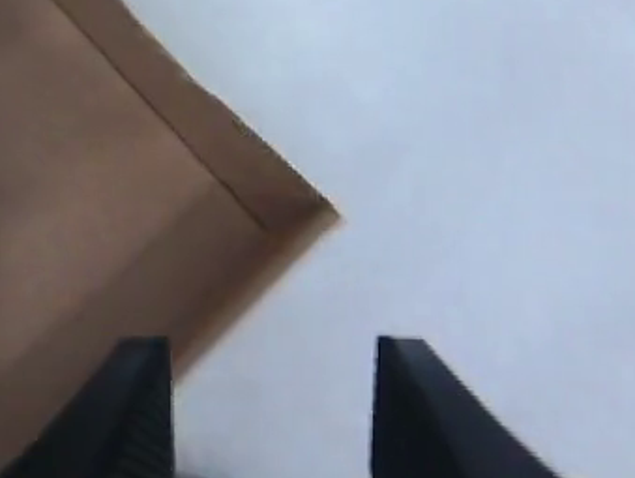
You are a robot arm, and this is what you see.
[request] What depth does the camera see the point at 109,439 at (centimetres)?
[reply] 8.9 cm
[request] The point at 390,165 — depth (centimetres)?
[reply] 28.8 cm
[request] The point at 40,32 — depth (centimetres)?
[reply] 26.0 cm
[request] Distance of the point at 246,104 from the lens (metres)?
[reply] 0.272 m
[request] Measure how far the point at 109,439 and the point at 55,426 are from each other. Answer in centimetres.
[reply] 0.7 cm
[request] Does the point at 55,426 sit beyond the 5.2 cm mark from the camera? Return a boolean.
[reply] true
